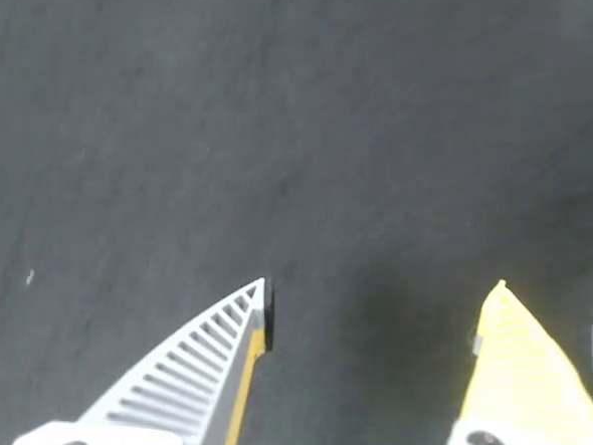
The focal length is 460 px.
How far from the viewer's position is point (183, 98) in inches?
7.90

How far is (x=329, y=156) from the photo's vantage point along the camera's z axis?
0.19m

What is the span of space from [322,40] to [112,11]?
0.10 m

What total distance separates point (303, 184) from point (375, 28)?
79 mm

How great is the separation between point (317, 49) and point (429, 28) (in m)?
0.05

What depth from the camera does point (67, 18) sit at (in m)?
0.21

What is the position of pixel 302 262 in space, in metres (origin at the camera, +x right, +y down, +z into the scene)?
(0.002, 0.016, 0.186)

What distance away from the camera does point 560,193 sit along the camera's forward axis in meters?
0.19

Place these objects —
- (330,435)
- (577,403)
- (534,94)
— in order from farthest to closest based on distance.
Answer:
(534,94), (330,435), (577,403)

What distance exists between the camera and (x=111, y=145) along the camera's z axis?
7.78 inches

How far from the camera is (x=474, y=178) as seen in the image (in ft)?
0.62

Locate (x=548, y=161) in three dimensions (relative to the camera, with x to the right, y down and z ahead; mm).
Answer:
(104, -25, 191)

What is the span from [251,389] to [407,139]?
12.0 cm

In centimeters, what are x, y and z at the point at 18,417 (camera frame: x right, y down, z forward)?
(-10.8, 7.6, 17.7)

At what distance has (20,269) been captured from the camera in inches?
7.41

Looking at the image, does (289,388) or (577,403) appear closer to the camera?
(577,403)

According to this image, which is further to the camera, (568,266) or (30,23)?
(30,23)

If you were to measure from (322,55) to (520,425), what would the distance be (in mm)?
167

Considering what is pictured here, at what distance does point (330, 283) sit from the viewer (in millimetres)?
184

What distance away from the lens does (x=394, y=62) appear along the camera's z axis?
201 mm

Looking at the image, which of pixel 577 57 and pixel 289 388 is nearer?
pixel 289 388

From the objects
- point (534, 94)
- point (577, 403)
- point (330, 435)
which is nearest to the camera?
point (577, 403)

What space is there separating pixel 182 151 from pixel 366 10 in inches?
4.08
